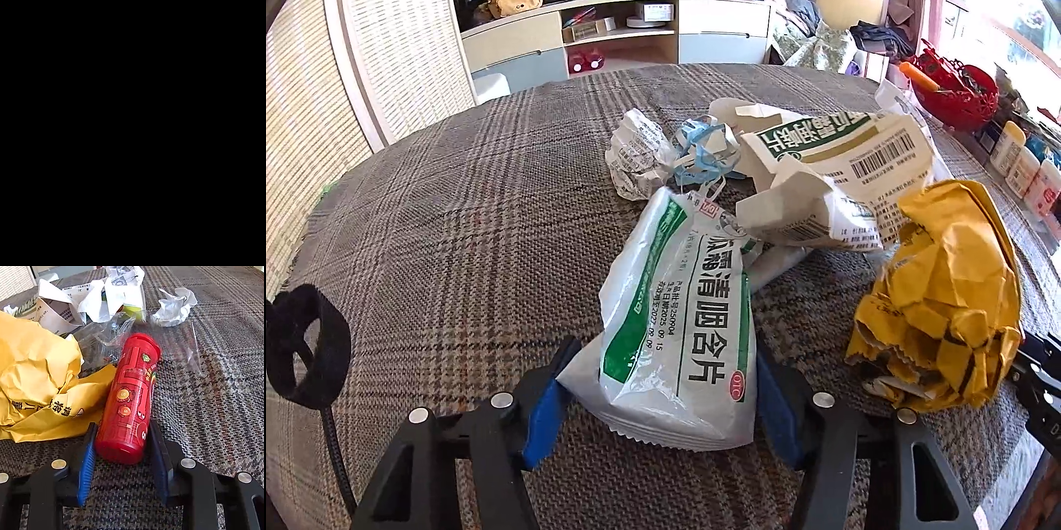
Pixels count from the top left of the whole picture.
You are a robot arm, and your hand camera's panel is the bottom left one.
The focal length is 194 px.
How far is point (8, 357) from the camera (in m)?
0.10
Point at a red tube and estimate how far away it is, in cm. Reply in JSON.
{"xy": [130, 395], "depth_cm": 10.9}
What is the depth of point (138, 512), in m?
0.09
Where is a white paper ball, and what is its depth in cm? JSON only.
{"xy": [174, 305], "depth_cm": 20.3}
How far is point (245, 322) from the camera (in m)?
0.18
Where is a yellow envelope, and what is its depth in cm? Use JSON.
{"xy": [21, 379], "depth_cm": 9.9}
